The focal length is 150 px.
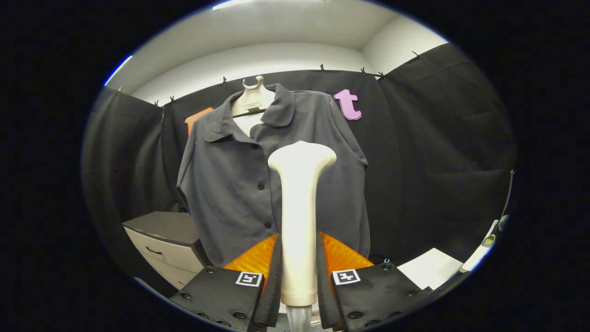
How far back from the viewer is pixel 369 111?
36.48 inches

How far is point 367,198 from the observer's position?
3.077 feet

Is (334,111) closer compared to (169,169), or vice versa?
(334,111)

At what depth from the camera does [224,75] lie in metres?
1.010

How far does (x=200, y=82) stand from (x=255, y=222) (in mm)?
1602

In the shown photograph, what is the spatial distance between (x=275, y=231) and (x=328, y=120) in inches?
12.11

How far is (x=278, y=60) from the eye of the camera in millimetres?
1036

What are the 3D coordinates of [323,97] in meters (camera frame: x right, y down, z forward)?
(0.063, -0.219, 0.337)

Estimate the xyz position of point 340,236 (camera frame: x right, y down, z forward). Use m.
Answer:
(0.089, 0.159, 0.291)

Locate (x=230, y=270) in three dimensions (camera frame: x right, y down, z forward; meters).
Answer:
(-0.041, 0.067, 0.063)

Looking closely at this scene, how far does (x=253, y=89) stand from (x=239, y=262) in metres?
0.445

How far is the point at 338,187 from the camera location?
302 mm

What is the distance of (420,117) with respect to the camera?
0.702m

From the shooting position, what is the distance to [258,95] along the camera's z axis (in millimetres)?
351

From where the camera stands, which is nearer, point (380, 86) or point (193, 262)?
point (193, 262)

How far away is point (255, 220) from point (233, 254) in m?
0.134

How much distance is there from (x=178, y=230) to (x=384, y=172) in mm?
1181

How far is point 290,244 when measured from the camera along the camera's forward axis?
0.111 metres

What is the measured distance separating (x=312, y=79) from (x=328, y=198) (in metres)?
1.070

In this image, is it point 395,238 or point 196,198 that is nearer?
point 196,198

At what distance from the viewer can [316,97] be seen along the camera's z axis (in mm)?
338
